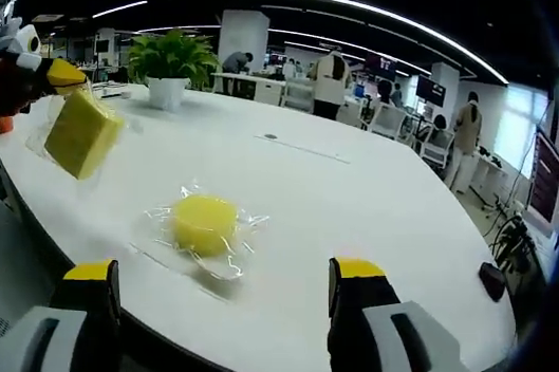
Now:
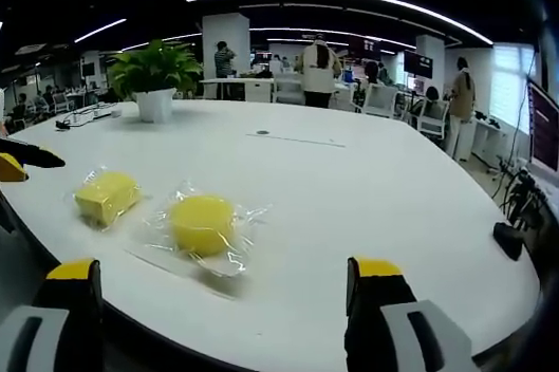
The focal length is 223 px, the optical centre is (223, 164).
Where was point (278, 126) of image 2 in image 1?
[286, 132]
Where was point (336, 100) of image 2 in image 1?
[344, 113]
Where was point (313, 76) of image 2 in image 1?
[325, 86]
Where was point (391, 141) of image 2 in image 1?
[394, 164]
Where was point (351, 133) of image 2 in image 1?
[356, 151]
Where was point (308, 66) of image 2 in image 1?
[322, 75]
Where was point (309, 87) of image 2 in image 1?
[319, 96]
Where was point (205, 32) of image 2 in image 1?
[224, 25]
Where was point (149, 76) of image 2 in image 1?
[165, 63]
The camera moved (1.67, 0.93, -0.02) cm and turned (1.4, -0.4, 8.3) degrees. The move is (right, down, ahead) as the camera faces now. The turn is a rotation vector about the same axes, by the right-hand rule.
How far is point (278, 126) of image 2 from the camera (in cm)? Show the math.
Same point in image 1: (286, 132)
Lens distortion: small
With the camera's turn undone = (286, 132) rotated by (-1.4, 0.4, -8.3) degrees = (283, 129)
Parallax in x = 283 - 278 = 5 px, too small to triangulate
Depth ≈ 72.8 cm
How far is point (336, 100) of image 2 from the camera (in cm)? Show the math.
Same point in image 1: (344, 113)
Lens distortion: too large to triangulate
Depth ≈ 272.6 cm
